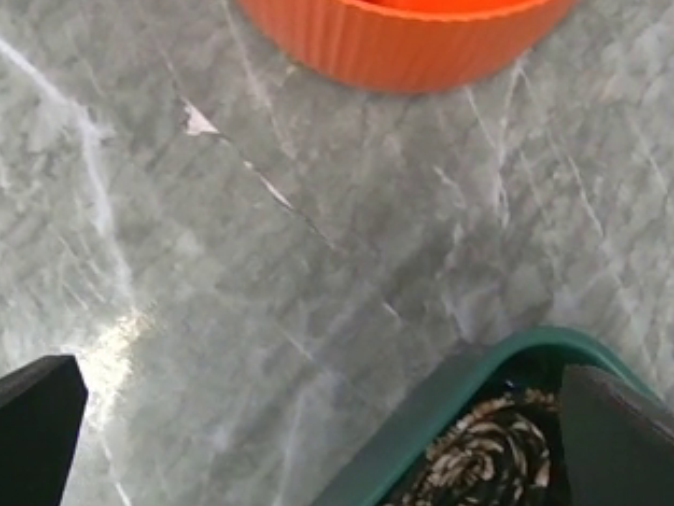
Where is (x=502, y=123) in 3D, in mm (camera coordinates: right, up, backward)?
(68, 53, -346)

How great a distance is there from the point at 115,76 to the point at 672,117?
0.755ft

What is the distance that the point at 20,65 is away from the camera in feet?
1.06

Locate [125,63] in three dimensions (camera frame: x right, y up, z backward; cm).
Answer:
(-8.1, 7.3, -32.9)

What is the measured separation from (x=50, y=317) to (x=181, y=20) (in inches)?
4.93

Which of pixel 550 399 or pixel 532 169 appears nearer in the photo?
pixel 550 399

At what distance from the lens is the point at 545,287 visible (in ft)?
1.12

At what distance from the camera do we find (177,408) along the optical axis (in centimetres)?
32.0

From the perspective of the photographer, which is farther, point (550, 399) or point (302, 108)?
point (302, 108)

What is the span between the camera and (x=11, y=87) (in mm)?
322

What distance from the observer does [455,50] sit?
0.27 m

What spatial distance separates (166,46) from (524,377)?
18.5 centimetres

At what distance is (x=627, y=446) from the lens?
0.368ft

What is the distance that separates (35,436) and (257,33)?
23.8cm

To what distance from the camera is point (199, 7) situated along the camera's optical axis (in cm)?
33.4

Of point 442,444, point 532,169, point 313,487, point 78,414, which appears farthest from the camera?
point 532,169

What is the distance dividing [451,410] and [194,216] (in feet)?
0.44

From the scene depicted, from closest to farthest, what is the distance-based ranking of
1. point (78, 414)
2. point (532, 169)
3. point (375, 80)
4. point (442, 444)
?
point (78, 414) < point (442, 444) < point (375, 80) < point (532, 169)

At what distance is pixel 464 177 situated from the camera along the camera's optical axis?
1.123 feet

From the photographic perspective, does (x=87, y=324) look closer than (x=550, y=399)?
No

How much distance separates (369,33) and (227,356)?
0.13 metres

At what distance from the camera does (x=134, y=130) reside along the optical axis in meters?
0.33

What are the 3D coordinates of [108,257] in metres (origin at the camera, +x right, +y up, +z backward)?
(-0.087, -0.002, -0.322)
